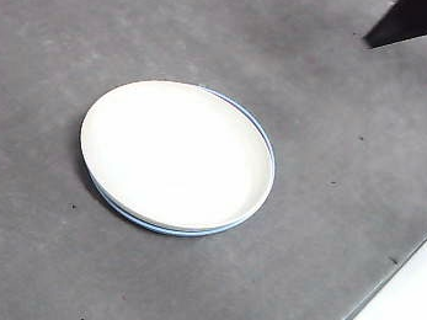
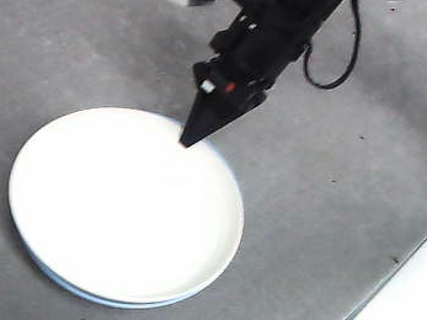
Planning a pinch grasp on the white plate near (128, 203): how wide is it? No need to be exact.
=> Width-wise, the white plate near (128, 203) comes in at 22 centimetres.
